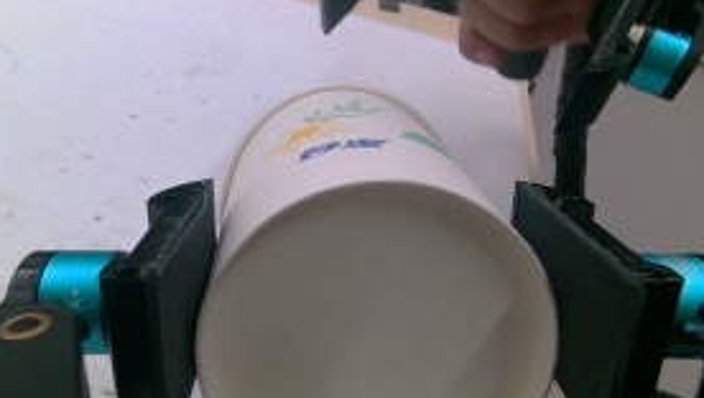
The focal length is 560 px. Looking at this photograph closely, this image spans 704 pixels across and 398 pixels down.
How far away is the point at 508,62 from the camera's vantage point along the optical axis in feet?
0.835

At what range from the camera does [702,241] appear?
1.362 metres

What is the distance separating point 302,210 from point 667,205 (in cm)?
159.5

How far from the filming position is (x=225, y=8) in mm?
432

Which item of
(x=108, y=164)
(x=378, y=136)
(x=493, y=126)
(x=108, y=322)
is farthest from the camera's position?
(x=493, y=126)

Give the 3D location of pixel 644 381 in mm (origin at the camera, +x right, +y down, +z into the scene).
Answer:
(38, 24, 73)

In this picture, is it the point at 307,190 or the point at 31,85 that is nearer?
the point at 307,190

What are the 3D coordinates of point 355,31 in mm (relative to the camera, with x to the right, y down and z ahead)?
(2, -135, 455)

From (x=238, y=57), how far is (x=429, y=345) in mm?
332

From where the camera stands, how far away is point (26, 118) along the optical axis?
276 mm

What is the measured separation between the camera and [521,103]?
41.5 centimetres

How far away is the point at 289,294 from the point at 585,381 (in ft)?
0.143

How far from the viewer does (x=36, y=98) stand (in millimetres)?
292

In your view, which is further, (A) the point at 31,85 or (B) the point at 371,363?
(A) the point at 31,85

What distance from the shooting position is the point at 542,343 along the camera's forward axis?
0.079 m

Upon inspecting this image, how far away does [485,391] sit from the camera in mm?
80

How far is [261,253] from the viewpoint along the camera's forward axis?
74 mm

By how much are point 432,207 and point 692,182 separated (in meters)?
1.756

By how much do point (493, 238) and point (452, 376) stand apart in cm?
2.0

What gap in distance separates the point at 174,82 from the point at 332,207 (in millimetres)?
288

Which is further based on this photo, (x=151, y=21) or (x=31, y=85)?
(x=151, y=21)

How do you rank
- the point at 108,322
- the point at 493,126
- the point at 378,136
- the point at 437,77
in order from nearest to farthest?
the point at 108,322
the point at 378,136
the point at 493,126
the point at 437,77

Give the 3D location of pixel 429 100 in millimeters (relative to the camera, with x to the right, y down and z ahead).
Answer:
(52, -67, 387)
